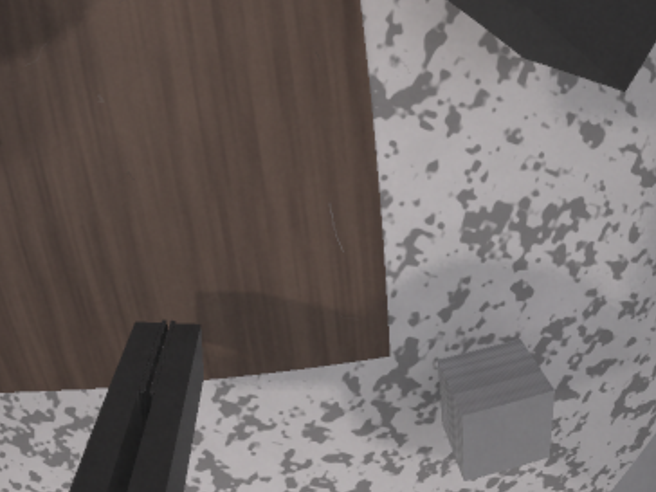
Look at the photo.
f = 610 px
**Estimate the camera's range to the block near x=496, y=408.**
162 millimetres.

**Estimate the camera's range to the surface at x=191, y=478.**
199 millimetres.

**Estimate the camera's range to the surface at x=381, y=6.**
142 millimetres.

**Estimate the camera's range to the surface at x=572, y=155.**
164 millimetres.

